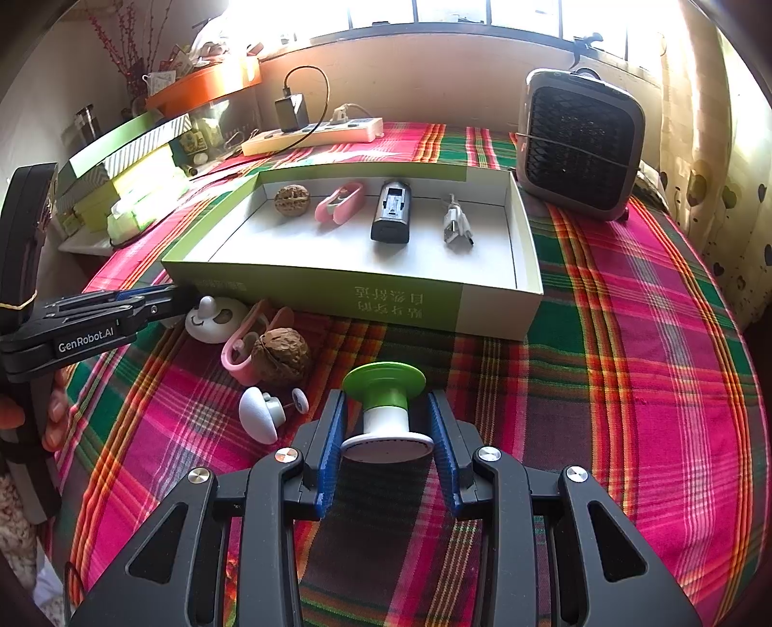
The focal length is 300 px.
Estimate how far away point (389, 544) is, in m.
0.092
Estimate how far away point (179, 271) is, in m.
0.170
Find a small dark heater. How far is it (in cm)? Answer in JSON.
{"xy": [580, 138], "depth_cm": 17.0}
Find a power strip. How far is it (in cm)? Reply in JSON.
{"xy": [355, 131], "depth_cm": 37.9}
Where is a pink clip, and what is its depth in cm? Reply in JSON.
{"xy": [347, 199], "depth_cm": 22.2}
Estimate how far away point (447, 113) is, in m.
0.471
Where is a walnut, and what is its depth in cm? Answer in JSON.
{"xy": [280, 353], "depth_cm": 12.3}
